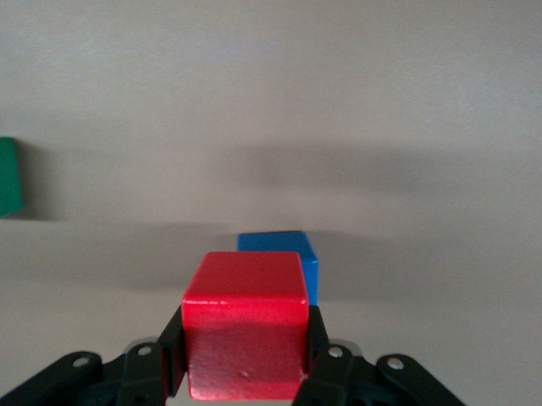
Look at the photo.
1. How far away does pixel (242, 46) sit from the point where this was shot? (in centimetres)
about 20.6cm
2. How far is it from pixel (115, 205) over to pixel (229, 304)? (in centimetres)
about 14.2cm
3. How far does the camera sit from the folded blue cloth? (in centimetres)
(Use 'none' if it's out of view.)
none
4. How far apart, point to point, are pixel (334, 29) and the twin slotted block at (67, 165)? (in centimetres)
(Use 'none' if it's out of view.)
none
